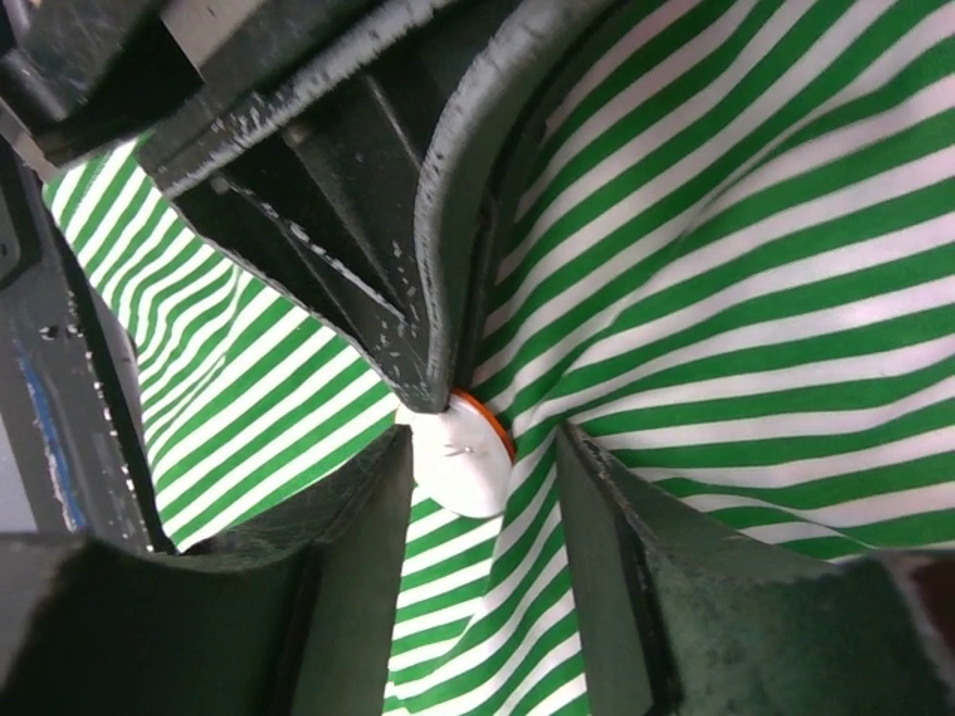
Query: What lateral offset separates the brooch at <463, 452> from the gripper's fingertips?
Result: left by 0.6 cm
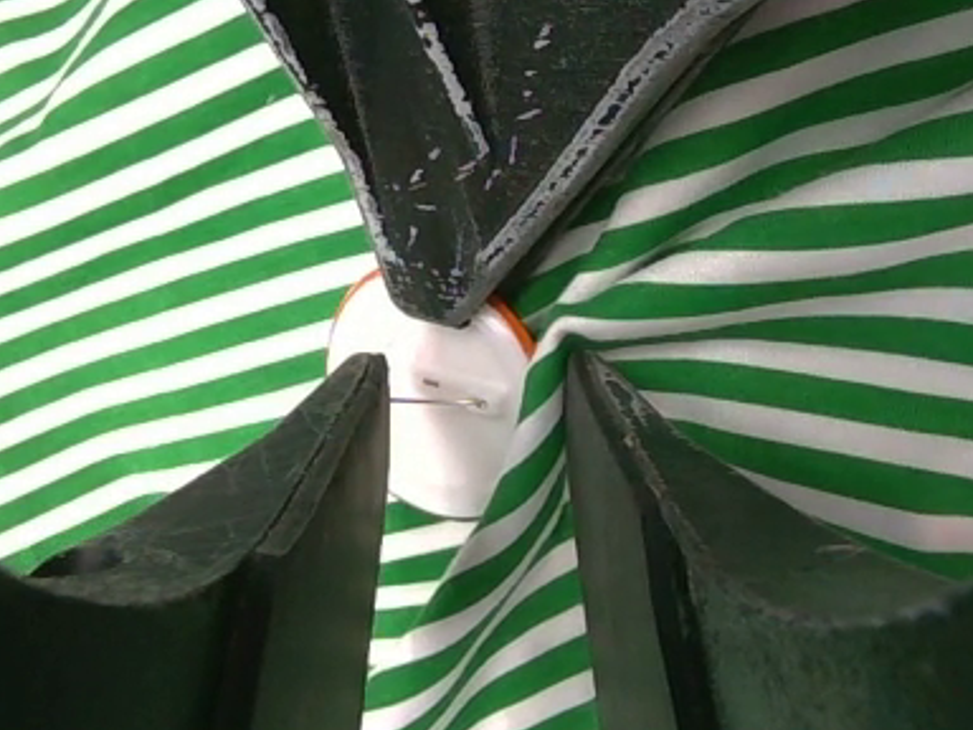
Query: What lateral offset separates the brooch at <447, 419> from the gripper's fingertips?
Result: left by 0.5 cm
